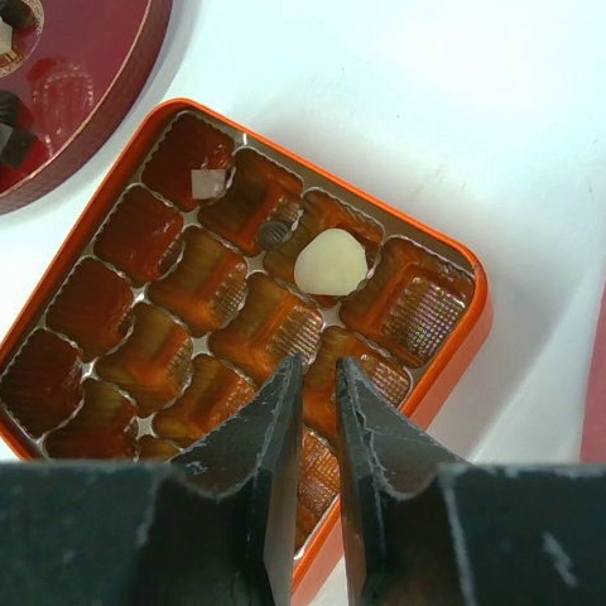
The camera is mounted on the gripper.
Operator: Which of the image's two halves, right or left, should you print if you want the part of the orange box at x=208, y=287 out of the print?
A: left
B: right
Robot: B: right
Operator: If I flick the orange box at x=208, y=287 sideways toward whichever left-or-right border of the image is farthest, does it go right or left?
A: left
B: right
Robot: B: right
